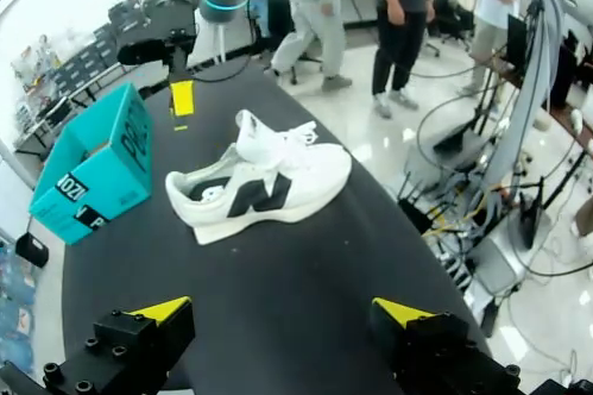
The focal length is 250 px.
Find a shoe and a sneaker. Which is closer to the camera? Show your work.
Shoe: pixel (332, 83), depth ≈ 207.4 cm
Sneaker: pixel (278, 176), depth ≈ 35.8 cm
Depths: 35.8 < 207.4
Closer: sneaker
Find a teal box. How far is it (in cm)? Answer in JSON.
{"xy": [96, 175], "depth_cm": 38.5}
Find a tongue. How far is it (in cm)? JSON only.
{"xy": [257, 145], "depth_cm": 31.6}
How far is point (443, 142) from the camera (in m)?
0.932
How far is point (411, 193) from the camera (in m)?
1.099
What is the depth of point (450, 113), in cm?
163.3
